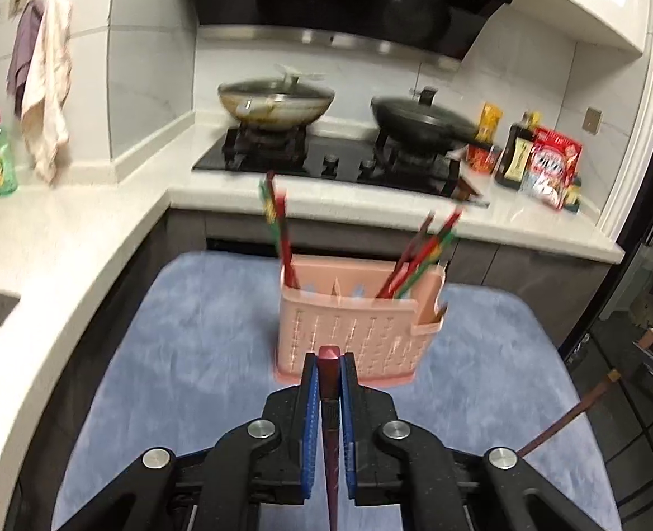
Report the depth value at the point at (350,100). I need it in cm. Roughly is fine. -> 112
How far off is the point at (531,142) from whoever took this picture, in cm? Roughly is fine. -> 92
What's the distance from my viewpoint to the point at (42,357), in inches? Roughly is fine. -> 11
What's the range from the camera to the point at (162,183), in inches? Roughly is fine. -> 27
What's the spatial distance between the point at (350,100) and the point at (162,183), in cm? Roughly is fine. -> 74
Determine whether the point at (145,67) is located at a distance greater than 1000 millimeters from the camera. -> No.
